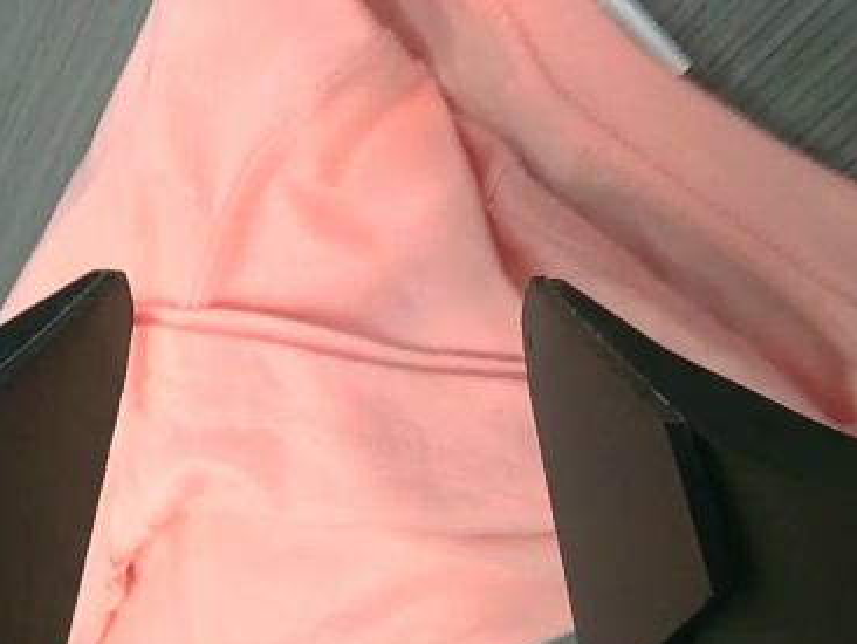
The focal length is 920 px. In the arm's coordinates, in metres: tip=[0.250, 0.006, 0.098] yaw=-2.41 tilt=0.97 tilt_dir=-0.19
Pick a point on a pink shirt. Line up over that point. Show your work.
Pink shirt: at (385, 115)
Going straight down, the gripper lands at: (548, 227)
Gap right in the image ~ -0.047 m
Gap up in the image ~ 0.022 m
Image right, in the arm's axes = (cos(yaw), sin(yaw)) = (cos(-2.41), sin(-2.41)) = (-0.744, -0.668)
Image up, in the arm's axes = (-sin(yaw), cos(yaw)) = (0.668, -0.744)
Move = gap right * image right + gap up * image up = -0.047 * (-0.744, -0.668) + 0.022 * (0.668, -0.744) = (0.050, 0.015) m
Target = tip + move = (0.250, 0.006) + (0.050, 0.015) = (0.300, 0.021) m
Distance to move = sqrt(0.050**2 + 0.015**2) = 0.052 m
Lined up to begin with (within 0.02 m)? 0.052 >= 0.02, so no
